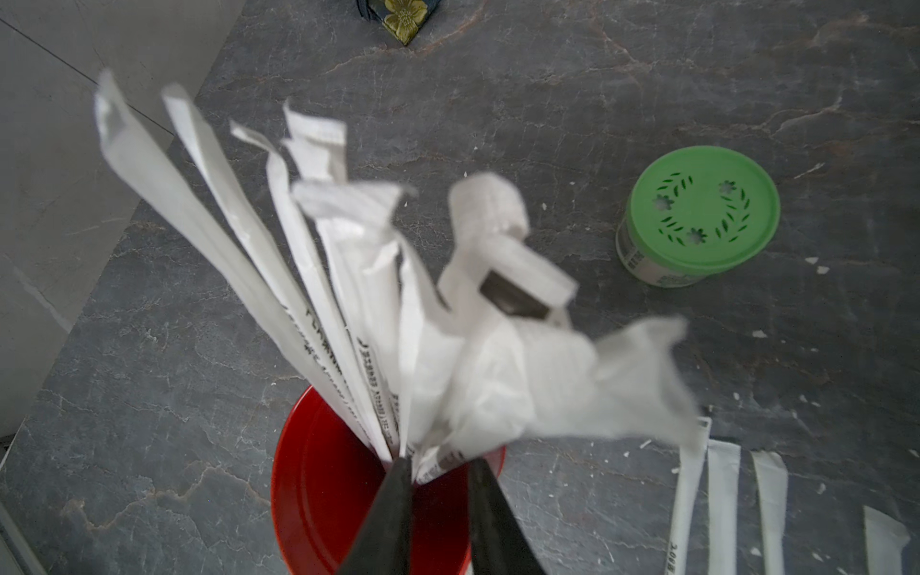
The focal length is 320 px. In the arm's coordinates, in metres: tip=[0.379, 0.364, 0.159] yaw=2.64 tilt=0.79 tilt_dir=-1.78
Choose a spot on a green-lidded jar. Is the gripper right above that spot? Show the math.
Green-lidded jar: at (701, 220)
Where the gripper would land: (499, 423)
Offset right in the image ≈ 0.119 m
Offset up in the image ≈ 0.105 m
Image right, in the arm's axes = (cos(yaw), sin(yaw)) = (cos(2.64), sin(2.64)) = (-0.877, 0.481)
Image up, in the arm's axes = (-sin(yaw), cos(yaw)) = (-0.481, -0.877)
Move = offset right · image right + offset up · image up = 0.119 · (-0.877, 0.481) + 0.105 · (-0.481, -0.877) = (-0.155, -0.035) m
Goal = tip + move = (0.379, 0.364) + (-0.155, -0.035) = (0.224, 0.329) m
Length of the move = √((-0.155)² + (-0.035)²) = 0.159 m
Lined up (within 0.02 m)? 0.159 ≥ 0.02, so no
